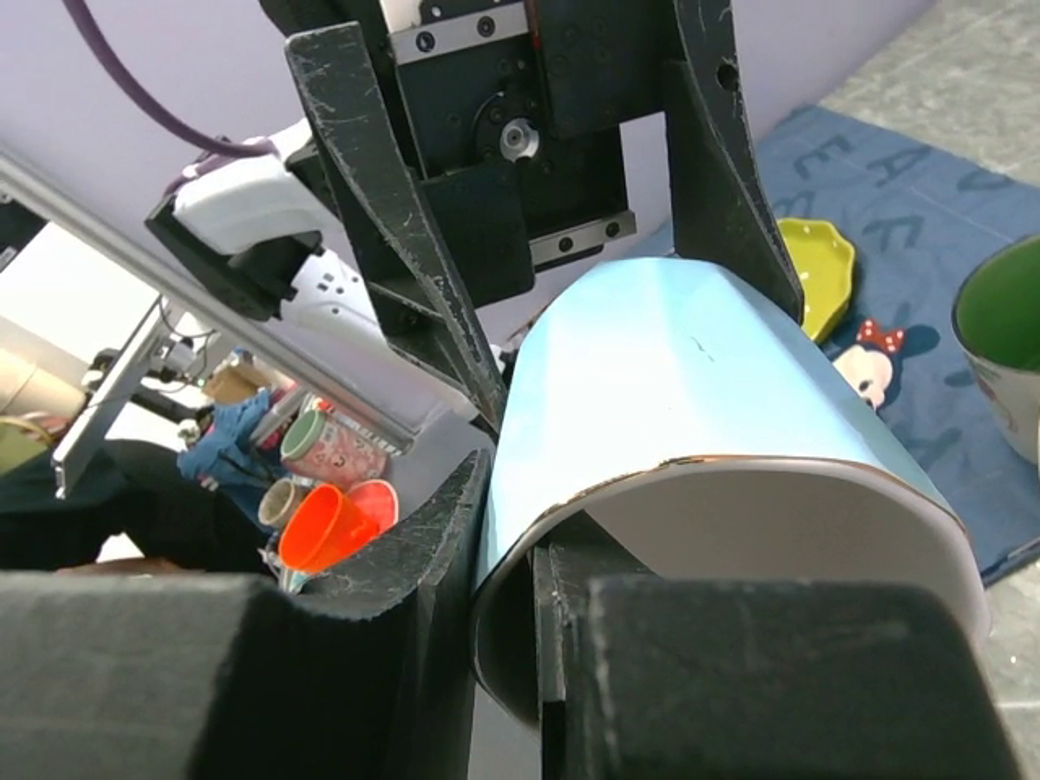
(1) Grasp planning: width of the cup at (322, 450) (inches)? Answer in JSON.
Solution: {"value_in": 3.2}
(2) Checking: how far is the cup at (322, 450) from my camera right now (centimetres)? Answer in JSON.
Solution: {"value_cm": 87.7}
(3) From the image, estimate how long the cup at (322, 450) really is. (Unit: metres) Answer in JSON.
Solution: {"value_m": 0.126}
